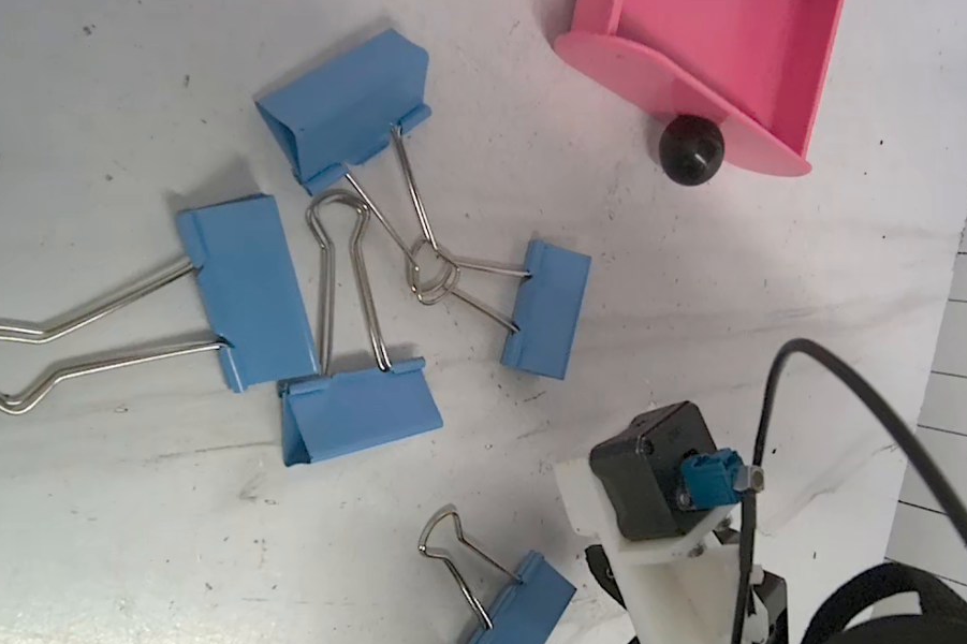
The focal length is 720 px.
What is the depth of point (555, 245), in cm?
32.0
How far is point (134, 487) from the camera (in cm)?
20.6
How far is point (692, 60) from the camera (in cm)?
35.7
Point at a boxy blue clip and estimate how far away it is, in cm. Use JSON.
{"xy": [337, 113], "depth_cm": 21.9}
